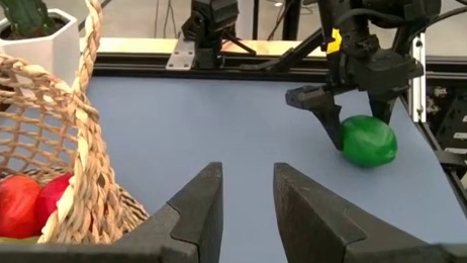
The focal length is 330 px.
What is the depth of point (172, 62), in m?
0.675
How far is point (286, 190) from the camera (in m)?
0.088
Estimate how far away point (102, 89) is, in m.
0.643
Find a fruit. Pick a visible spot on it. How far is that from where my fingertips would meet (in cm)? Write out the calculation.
Where the fingertips would meet: at (245, 180), depth ≈ 11.0 cm
Fruit: at (8, 222), depth ≈ 32.6 cm
Ahead = object depth - fingertip depth = 32.6 - 11.0 = 21.6 cm
Right of the fingertips ≈ -21.8 cm
Down from the fingertips ≈ 8.0 cm
Straight-line distance = sqrt(ahead^2 + right^2 + down^2) = sqrt(21.6^2 + (-21.8)^2 + 8.0^2) = 31.7 cm
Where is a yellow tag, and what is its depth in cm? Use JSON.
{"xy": [335, 46], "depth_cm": 42.0}
